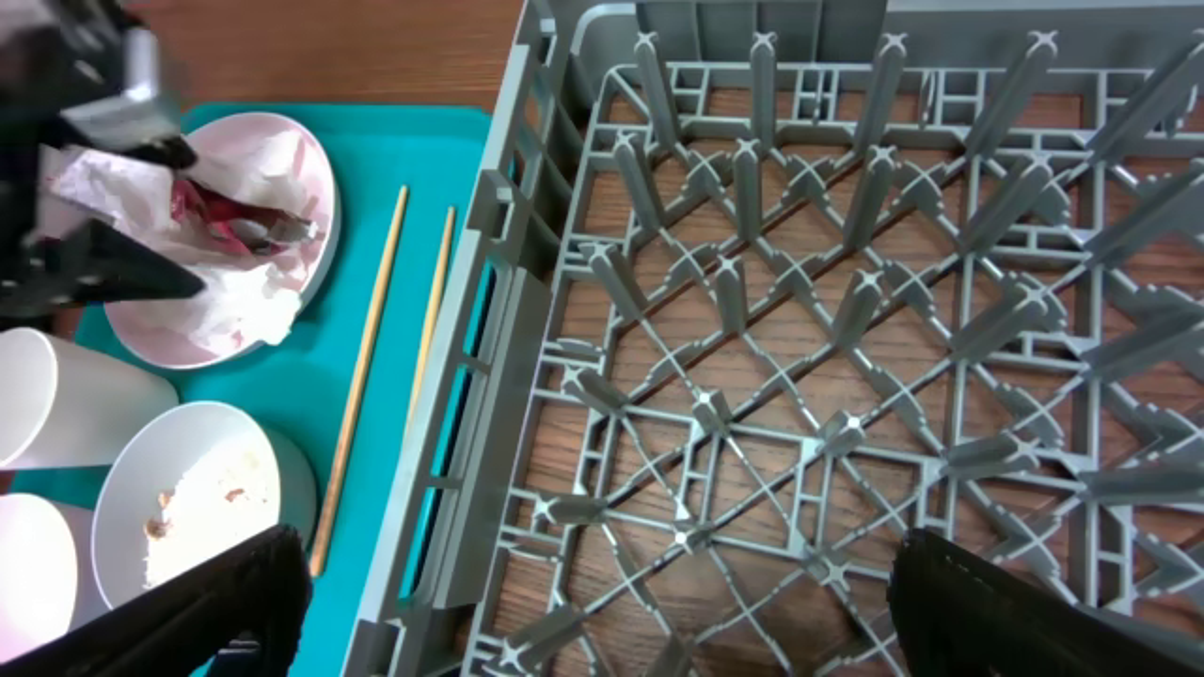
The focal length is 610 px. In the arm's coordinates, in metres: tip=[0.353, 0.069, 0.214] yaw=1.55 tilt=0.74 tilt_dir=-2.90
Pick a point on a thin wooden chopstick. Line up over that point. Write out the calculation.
Thin wooden chopstick: at (403, 196)
Spot straight below the gripper: (696, 529)
Gap right in the picture ≈ -0.184 m
Gap up in the picture ≈ 0.204 m
Picture right, in the arm's axes = (cos(yaw), sin(yaw)) = (cos(1.55), sin(1.55)) = (0.021, 1.000)
Picture up, in the arm's axes = (-sin(yaw), cos(yaw)) = (-1.000, 0.021)
Move = gap right * picture right + gap up * picture up = -0.184 * (0.021, 1.000) + 0.204 * (-1.000, 0.021) = (-0.208, -0.180) m
Goal = tip + move = (0.353, 0.069) + (-0.208, -0.180) = (0.145, -0.111) m
Distance to move = sqrt((-0.208)^2 + (-0.180)^2) = 0.275 m
Lined up already (within 0.02 m)? 0.275 >= 0.02, so no
